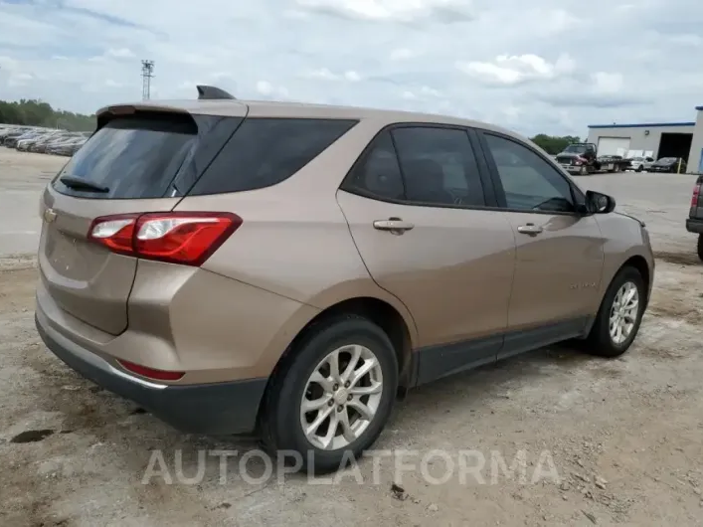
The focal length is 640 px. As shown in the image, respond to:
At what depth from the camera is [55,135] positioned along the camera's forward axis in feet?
160

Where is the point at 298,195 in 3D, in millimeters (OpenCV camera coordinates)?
(-234, -303, 2830)

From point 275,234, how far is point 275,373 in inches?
24.4

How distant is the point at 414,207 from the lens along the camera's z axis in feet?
10.8

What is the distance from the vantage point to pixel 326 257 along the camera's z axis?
9.29ft

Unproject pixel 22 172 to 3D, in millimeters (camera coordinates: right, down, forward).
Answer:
(-12407, -3431, 24026)

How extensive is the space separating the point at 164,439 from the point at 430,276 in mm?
1621

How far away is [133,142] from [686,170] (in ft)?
194

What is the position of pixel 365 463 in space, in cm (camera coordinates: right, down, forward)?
(7, 101, 321)

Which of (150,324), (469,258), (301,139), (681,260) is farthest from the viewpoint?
(681,260)

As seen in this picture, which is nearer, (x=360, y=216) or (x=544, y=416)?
(x=360, y=216)

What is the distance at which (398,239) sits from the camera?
3.14 metres

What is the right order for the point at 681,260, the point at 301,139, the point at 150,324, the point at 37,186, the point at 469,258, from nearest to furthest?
the point at 150,324 < the point at 301,139 < the point at 469,258 < the point at 681,260 < the point at 37,186

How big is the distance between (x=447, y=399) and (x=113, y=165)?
245cm

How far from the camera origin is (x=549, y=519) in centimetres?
279

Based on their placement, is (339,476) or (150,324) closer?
(150,324)

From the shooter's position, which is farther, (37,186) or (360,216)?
(37,186)

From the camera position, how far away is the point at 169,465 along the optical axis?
3.08 m

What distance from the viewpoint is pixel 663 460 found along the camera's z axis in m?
3.38

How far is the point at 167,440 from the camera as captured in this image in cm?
331

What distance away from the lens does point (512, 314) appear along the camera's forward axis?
3.90m

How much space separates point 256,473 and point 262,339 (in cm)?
79

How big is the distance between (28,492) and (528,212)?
310cm
